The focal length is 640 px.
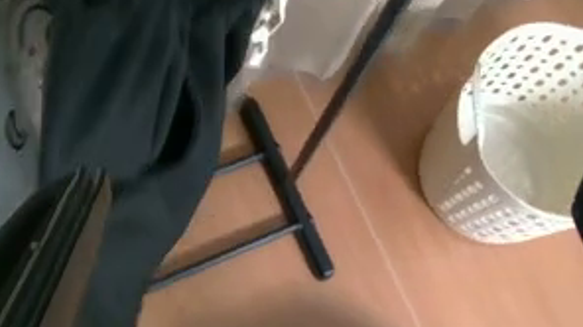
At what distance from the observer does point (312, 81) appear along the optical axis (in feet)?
4.779

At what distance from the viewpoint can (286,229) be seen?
51.92 inches

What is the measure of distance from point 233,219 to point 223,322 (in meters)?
0.209

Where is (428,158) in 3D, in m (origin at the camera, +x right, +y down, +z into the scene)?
(0.283, -0.009, 1.342)

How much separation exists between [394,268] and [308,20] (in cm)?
53.6

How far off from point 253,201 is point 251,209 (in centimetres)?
1.8

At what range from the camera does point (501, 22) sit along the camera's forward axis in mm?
1616

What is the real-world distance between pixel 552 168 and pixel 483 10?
444mm

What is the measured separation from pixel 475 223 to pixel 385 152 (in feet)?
0.851

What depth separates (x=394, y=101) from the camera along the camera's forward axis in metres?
1.483

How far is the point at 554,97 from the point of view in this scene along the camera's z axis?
1.384 meters

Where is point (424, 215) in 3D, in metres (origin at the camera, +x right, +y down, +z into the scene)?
(0.288, 0.114, 1.397)

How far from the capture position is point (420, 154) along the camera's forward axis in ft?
4.601

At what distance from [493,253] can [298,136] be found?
495 millimetres

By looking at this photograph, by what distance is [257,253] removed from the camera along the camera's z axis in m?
1.299

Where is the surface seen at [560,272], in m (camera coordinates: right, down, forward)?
(0.595, 0.242, 1.409)

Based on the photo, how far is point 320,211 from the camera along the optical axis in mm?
1354

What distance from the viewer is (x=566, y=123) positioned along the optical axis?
1.393 metres
